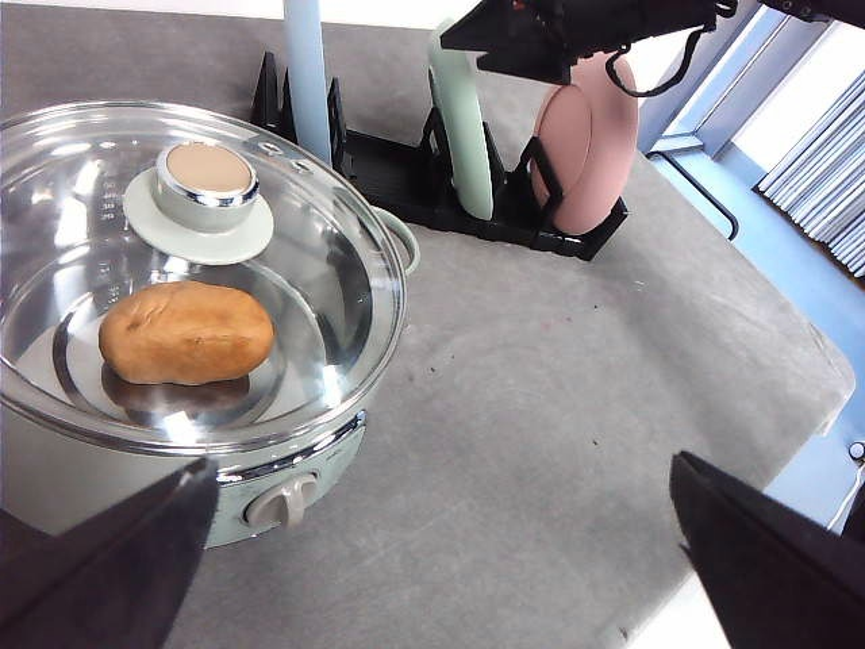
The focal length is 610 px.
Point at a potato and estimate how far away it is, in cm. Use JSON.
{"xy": [179, 331], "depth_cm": 34.8}
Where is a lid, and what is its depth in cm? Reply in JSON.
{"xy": [329, 283], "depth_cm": 43.4}
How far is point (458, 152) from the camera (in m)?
0.585
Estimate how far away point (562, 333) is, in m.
0.652
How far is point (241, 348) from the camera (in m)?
0.366
